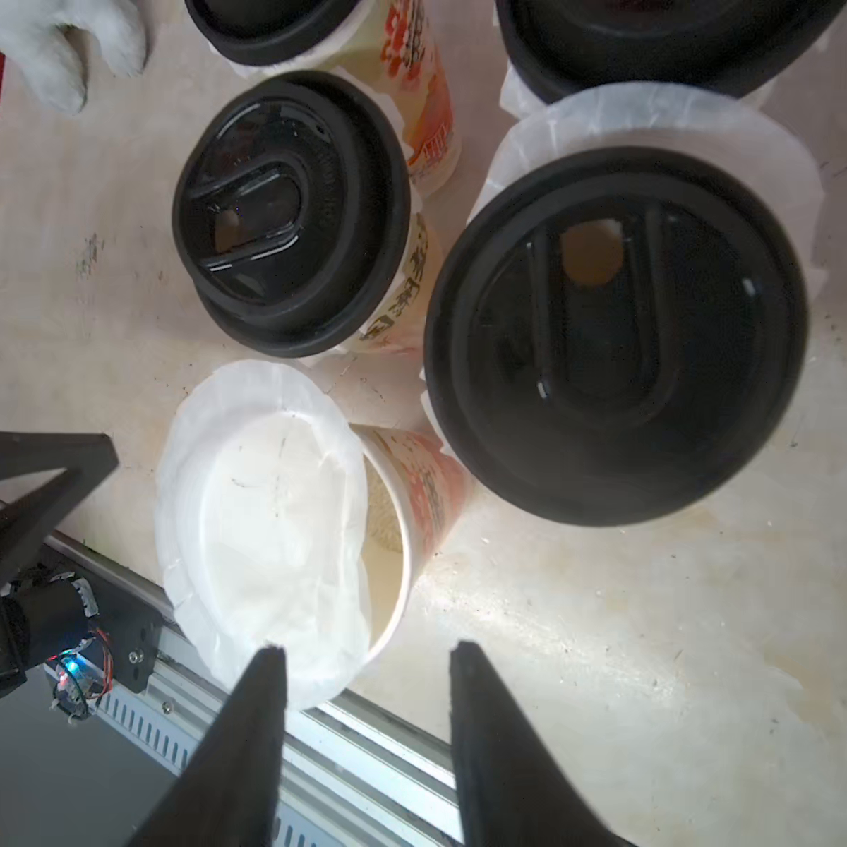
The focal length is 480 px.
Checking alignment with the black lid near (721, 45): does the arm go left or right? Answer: right
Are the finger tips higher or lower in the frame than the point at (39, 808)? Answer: higher
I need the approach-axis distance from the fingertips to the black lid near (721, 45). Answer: 7.8 centimeters
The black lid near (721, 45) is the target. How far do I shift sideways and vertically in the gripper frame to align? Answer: right 8.6 centimeters and up 11.2 centimeters
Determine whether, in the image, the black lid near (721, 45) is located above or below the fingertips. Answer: above
